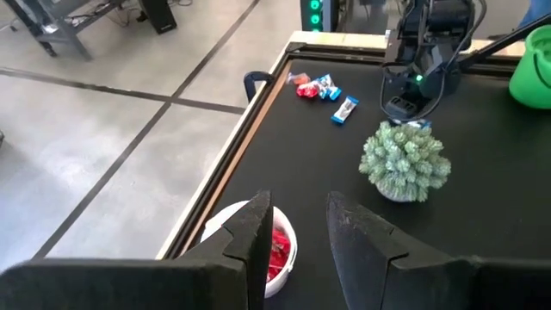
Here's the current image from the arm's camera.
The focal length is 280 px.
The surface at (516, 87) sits sixty-five centimetres from the camera.
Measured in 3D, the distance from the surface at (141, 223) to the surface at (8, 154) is one hundred fifty-four centimetres.
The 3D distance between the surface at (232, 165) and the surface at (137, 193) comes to one hundred thirty-seven centimetres.
